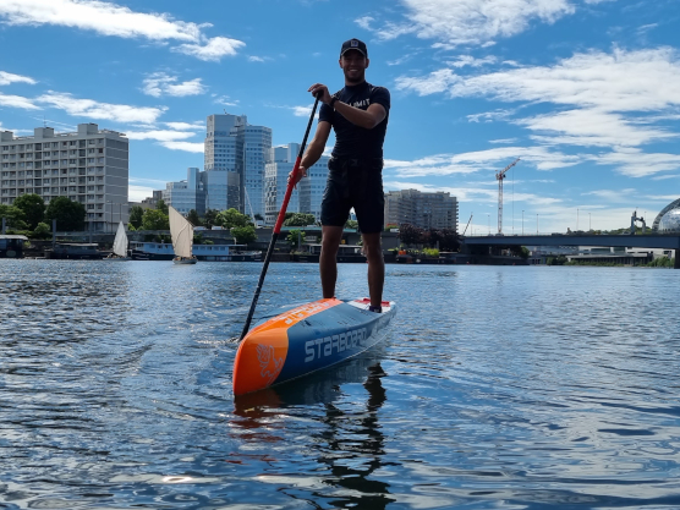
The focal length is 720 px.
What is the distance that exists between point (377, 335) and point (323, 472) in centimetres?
674

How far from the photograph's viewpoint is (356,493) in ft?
13.7

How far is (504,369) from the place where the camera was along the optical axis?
30.1 feet

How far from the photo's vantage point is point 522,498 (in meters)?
4.15

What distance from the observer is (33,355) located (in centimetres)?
966

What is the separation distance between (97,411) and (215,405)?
1.02 m

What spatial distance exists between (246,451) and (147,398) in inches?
85.2

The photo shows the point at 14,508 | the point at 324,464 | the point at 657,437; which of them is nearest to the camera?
the point at 14,508

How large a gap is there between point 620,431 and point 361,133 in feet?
19.0

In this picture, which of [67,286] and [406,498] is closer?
[406,498]

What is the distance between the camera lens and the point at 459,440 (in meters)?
5.47

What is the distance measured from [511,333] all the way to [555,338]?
0.97 meters

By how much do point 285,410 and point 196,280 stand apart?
3680 centimetres

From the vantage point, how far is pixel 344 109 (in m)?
9.44

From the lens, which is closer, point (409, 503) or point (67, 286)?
point (409, 503)

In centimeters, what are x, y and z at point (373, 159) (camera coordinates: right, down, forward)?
(48, -137, 1037)

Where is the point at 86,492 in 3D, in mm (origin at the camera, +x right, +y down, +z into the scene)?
(-1442, 1348, 4109)

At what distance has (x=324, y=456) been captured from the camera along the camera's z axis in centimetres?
491

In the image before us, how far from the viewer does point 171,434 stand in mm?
5414

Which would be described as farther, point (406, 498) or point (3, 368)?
point (3, 368)

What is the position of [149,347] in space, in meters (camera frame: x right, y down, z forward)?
(-2.76, 1.35, 10.50)

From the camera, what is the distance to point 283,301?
67.5ft

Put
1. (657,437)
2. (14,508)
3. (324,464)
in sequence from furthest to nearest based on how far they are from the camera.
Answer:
(657,437) → (324,464) → (14,508)
